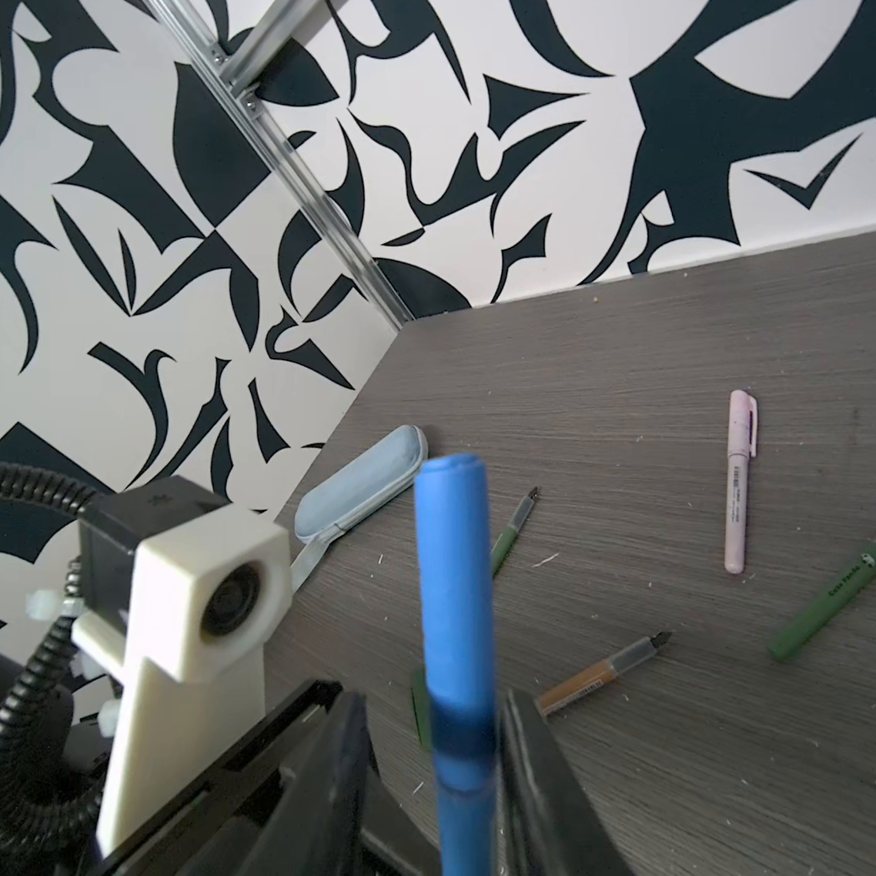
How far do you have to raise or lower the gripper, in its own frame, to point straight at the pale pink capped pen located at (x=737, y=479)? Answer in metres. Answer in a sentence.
In the tool frame, the vertical correction needed to align with the pale pink capped pen located at (x=737, y=479) is 0.104 metres down.
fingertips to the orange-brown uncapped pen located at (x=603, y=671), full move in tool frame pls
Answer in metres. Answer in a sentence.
Go 0.099 metres to the right, 0.190 metres down and 0.163 metres forward.
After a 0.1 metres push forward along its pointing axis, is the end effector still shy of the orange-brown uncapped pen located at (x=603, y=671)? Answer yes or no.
Yes.
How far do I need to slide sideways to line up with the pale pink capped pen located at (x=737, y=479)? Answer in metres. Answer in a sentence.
It's 0.199 metres to the right.
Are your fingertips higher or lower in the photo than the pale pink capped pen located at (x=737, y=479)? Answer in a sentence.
In the photo, the fingertips appear lower than the pale pink capped pen located at (x=737, y=479).
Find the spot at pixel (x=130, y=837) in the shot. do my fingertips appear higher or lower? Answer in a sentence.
In the shot, the fingertips appear higher than the spot at pixel (x=130, y=837).
